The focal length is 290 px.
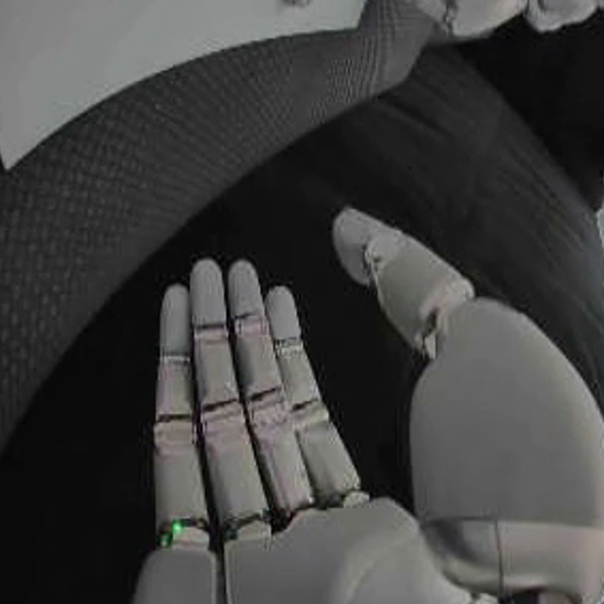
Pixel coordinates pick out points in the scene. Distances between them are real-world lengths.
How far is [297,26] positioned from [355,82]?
247mm

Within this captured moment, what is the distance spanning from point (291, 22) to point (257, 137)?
116 mm

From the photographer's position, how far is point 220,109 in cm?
24.5

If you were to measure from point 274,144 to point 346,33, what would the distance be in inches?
6.23

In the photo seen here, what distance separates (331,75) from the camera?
1.246 feet

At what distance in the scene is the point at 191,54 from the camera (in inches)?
7.05

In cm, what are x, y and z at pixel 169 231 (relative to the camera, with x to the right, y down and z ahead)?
(-14.0, -5.9, 28.7)

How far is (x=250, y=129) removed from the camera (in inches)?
12.07

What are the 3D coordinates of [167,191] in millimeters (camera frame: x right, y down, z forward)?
(-126, -82, 250)

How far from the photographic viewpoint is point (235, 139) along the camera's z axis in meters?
0.294

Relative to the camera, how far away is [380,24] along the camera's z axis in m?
0.380

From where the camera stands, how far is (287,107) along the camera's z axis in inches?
13.42

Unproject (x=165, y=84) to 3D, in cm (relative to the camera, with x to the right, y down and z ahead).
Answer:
(-10.4, -12.5, 18.0)

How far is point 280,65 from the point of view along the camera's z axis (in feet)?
0.902

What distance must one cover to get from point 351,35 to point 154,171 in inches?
11.91

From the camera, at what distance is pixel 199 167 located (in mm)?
269

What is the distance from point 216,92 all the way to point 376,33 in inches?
12.80

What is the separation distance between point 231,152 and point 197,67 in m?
0.111
